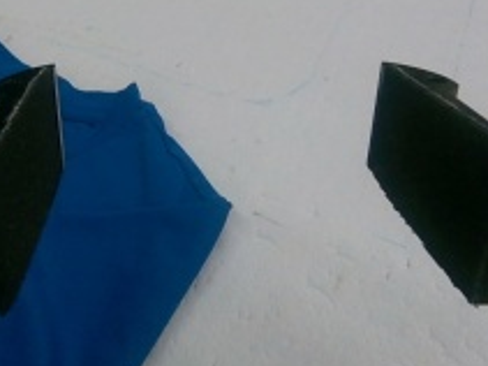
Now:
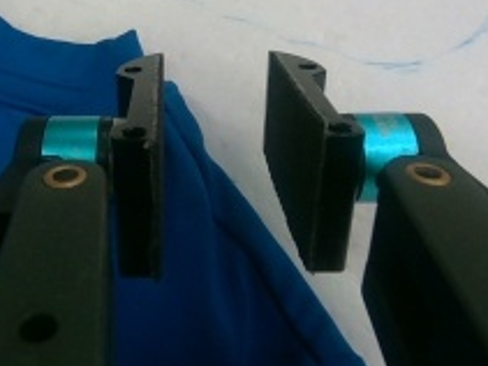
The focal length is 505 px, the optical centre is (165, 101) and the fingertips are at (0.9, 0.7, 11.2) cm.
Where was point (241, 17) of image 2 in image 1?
[189, 83]
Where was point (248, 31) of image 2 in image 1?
[192, 90]
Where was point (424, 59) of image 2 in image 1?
[274, 97]
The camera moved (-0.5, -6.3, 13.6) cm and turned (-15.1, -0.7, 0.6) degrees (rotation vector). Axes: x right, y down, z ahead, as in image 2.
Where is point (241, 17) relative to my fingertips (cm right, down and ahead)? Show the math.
In image 1: (189, 83)
Lens distortion: small
Corrected for the turn = (189, 83) rotated by (15.1, 0.7, -0.6) degrees = (196, -55)
Disparity in y = -55 − 17 = -72 px
Pixels from centre = -55 − 101 = -156 px
Depth = (focal length × move down − pixels from centre × move ahead) ÷ disparity = (505 × (-6.3) − (-156) × 13.6) ÷ (-72) = (-3181.5 − (-2121.6)) ÷ (-72) = -1059.9 ÷ (-72) = 14.7 cm
Right of the camera = (x − centre x) × depth ÷ focal length = (241 − 165) × 14.7 ÷ 505 = 2.2 cm
Down from the camera = (y − centre y) × depth ÷ focal length = (17 − 101) × 14.7 ÷ 505 = -2.4 cm
From the fingertips = (right, down, depth) − fingertips = (2.2, -2.4, 14.7) − (0.9, 0.7, 11.2) = (1.3, -3.1, 3.5) cm
Between the fingers? no
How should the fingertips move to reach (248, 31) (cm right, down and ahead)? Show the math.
In image 1: (192, 90)
Lens distortion: small
Corrected for the turn = (192, 90) rotated by (15.1, 0.7, -0.6) degrees = (199, -48)
Disparity in y = -48 − 31 = -79 px
Pixels from centre = -48 − 101 = -149 px
Depth = (focal length × move down − pixels from centre × move ahead) ÷ disparity = (505 × (-6.3) − (-149) × 13.6) ÷ (-79) = (-3181.5 − (-2026.4)) ÷ (-79) = -1155.1 ÷ (-79) = 14.6 cm
Right of the camera = (x − centre x) × depth ÷ focal length = (248 − 165) × 14.6 ÷ 505 = 2.4 cm
Down from the camera = (y − centre y) × depth ÷ focal length = (31 − 101) × 14.6 ÷ 505 = -2.0 cm
From the fingertips = (right, down, depth) − fingertips = (2.4, -2.0, 14.6) − (0.9, 0.7, 11.2) = (1.5, -2.7, 3.4) cm
Between the fingers? no
